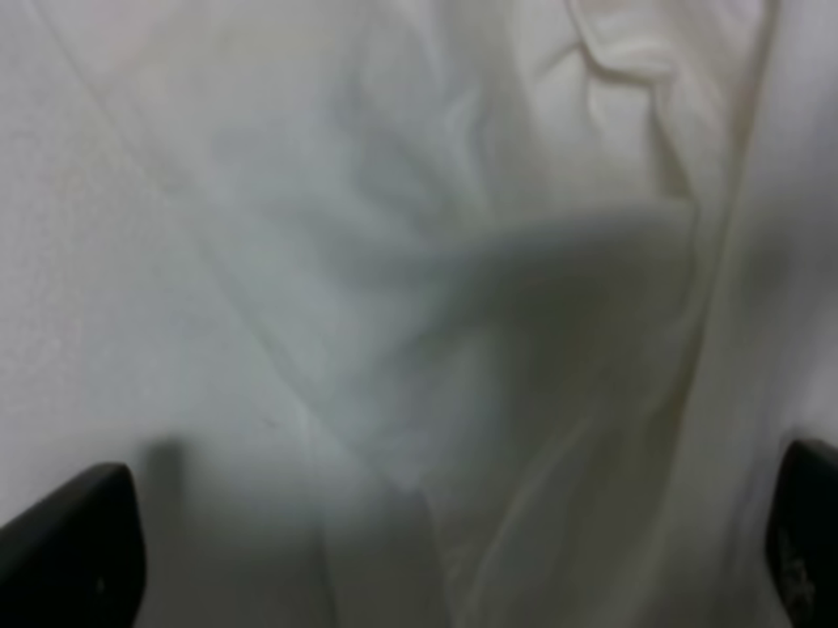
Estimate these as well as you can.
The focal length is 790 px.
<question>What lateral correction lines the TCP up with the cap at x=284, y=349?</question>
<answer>I can't see the cap here.</answer>
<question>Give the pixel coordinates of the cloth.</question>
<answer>x=432, y=261</answer>
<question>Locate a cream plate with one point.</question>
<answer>This image doesn't seem to have a cream plate in it.</answer>
